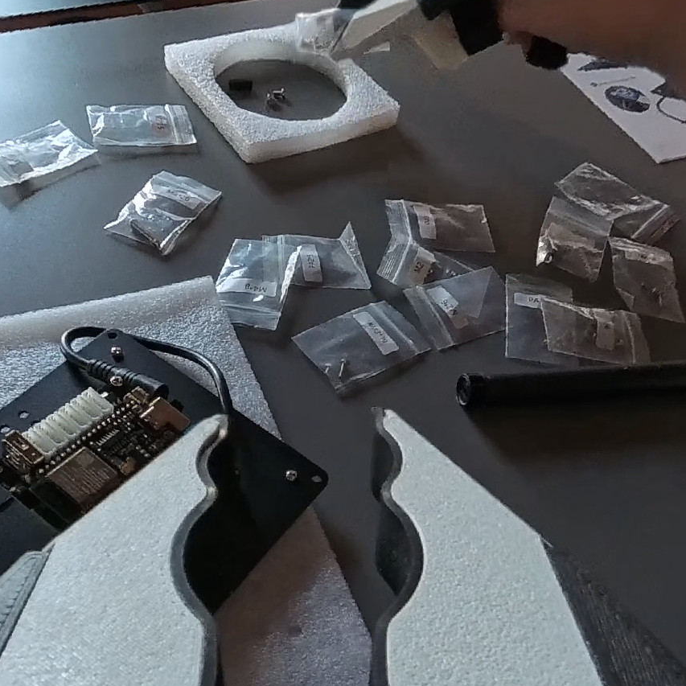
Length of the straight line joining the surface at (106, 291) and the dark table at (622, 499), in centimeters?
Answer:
27.8 centimetres
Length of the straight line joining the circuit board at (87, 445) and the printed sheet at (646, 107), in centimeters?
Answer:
50.6 centimetres
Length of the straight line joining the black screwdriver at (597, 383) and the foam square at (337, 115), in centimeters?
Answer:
24.5 centimetres
